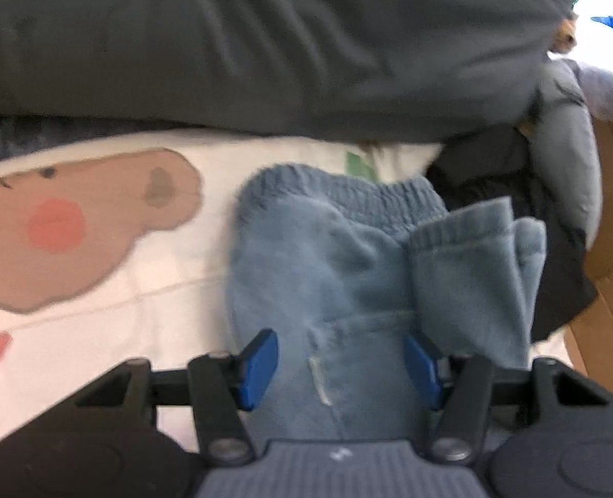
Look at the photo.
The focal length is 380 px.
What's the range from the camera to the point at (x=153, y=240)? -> 22.4 cm
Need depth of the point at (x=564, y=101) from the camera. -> 35.2 cm
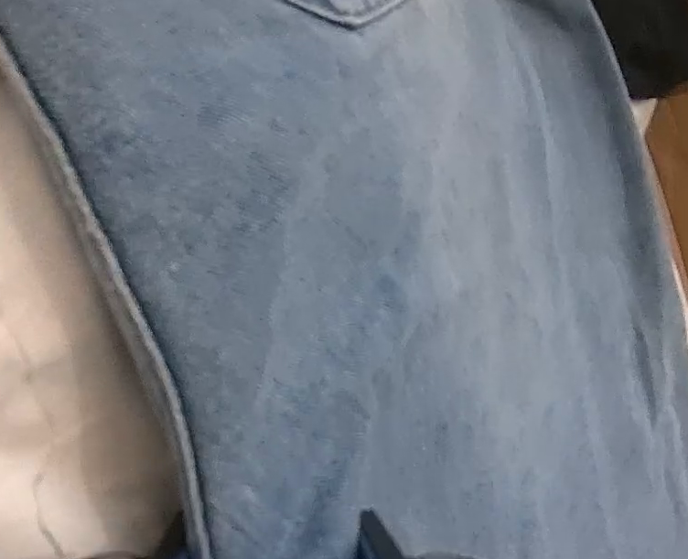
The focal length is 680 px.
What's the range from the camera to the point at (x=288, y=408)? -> 13.3 cm
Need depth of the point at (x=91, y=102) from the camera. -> 11.5 cm
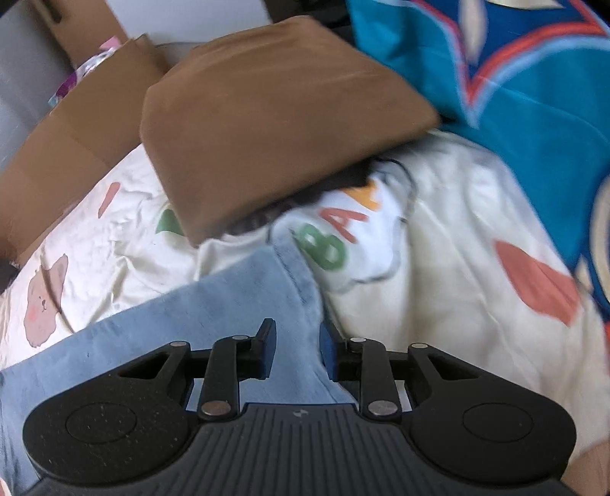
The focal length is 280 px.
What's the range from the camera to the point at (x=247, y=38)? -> 29.1 cm
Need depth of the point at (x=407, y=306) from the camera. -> 18.3 cm
